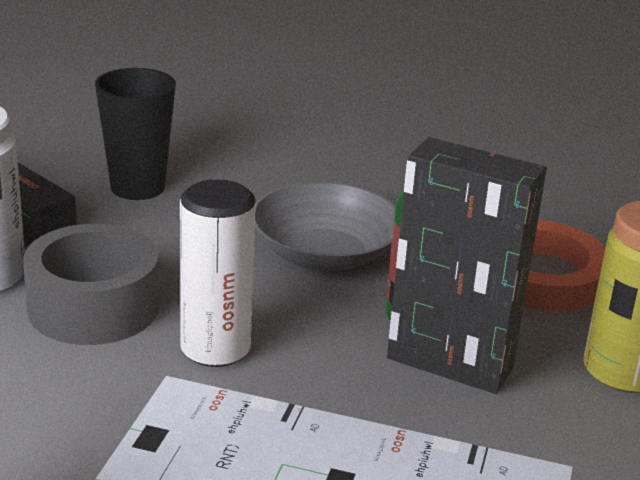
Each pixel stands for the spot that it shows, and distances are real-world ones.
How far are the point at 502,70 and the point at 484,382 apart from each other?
0.654 meters

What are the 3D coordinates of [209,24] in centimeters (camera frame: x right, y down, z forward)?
(-14.1, -27.5, 153.2)

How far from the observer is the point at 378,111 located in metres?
1.322

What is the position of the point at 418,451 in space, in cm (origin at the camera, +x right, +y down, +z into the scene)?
(6.8, 14.5, 82.2)

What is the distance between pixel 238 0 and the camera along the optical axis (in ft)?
5.312

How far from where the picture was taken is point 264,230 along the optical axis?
1037 mm

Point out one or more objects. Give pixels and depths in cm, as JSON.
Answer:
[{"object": "can", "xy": [216, 271], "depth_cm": 84.7}, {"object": "cup", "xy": [136, 129], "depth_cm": 106.8}]

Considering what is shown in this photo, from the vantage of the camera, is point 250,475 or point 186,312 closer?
point 250,475

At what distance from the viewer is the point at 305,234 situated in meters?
1.066

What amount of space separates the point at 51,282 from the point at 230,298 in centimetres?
14.0

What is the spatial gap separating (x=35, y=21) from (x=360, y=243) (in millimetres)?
657

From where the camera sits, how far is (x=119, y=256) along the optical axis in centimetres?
96.9

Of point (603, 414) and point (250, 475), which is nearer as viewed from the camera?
point (250, 475)

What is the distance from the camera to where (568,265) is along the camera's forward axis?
1053 mm

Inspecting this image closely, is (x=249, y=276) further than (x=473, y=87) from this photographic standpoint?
No

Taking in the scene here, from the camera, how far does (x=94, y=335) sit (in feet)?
2.969

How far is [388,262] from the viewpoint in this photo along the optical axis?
1.040 m

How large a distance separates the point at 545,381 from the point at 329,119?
48.7 cm
